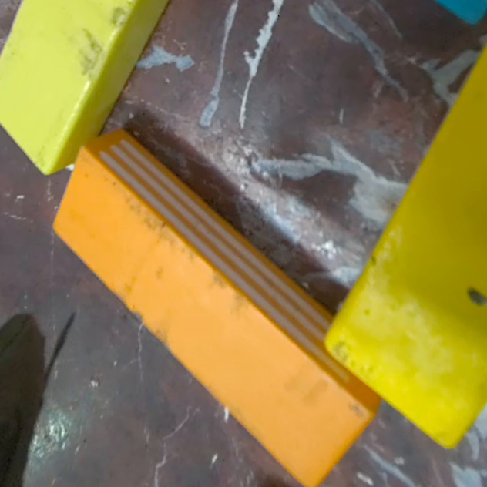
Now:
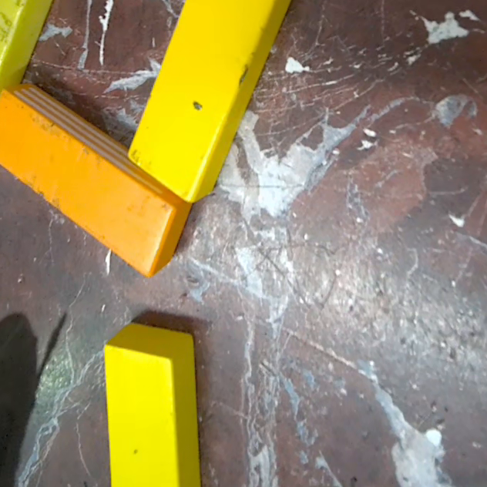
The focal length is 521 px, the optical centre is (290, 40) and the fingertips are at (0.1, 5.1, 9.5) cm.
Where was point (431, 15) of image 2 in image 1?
out of view
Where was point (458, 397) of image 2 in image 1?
out of view
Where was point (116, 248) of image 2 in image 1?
[249, 421]
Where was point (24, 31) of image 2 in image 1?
[118, 59]
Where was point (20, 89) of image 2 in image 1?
[107, 145]
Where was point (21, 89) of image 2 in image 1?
[109, 147]
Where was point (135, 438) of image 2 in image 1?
out of view
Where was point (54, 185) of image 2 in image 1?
[158, 311]
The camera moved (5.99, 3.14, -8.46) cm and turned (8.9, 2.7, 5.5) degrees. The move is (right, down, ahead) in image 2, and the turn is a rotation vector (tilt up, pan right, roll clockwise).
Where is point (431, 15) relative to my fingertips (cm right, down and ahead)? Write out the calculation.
Match in image 1: out of view, so can't triangulate
Depth by eye ≈ 15.9 cm
Right of the camera = (x - centre x) × depth / focal length = (431 - 290) × 15.9 / 521 = 4.3 cm
Down from the camera = (y - centre y) × depth / focal length = (15 - 40) × 15.9 / 521 = -0.8 cm
From the fingertips = (right, down, depth) - fingertips = (4.3, -0.8, 15.9) - (0.1, 5.1, 9.5) = (4.2, -5.9, 6.4) cm
Between the fingers? no
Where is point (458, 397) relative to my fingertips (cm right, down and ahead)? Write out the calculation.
Match in image 1: out of view, so can't triangulate
Depth by eye ≈ 16.1 cm
Right of the camera ≈ 5.2 cm
Down from the camera ≈ 10.3 cm
From the fingertips = (right, down, depth) - fingertips = (5.2, 10.3, 16.1) - (0.1, 5.1, 9.5) = (5.1, 5.2, 6.6) cm
Between the fingers? no
